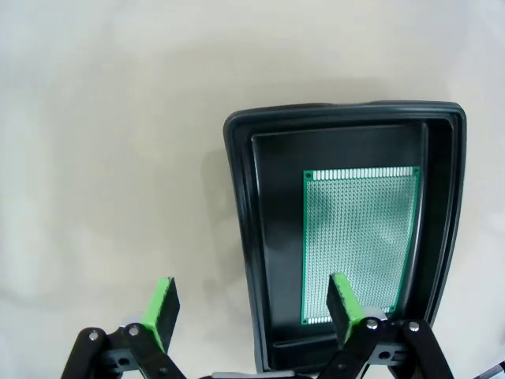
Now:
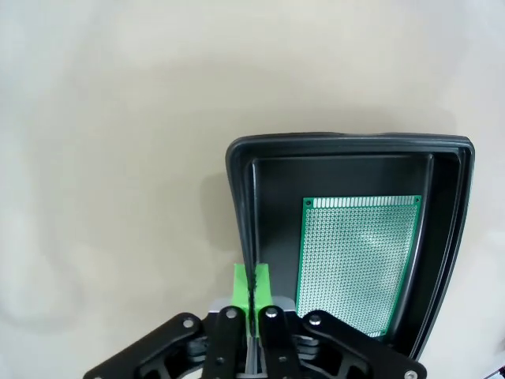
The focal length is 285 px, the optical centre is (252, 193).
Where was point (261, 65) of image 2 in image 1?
[259, 45]
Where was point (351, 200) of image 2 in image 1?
[350, 171]
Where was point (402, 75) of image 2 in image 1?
[395, 54]
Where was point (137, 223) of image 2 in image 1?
[140, 201]
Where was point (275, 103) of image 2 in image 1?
[273, 81]
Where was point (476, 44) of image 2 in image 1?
[469, 26]
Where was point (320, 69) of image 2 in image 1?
[316, 49]
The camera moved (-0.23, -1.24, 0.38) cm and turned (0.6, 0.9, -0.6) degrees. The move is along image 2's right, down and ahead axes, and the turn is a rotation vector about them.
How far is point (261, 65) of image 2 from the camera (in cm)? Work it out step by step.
Match in image 1: (259, 45)
Lens distortion: too large to triangulate
Depth ≈ 13.8 cm
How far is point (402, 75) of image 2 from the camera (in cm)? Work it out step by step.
Match in image 1: (395, 54)
Lens distortion: too large to triangulate
Depth ≈ 14.1 cm
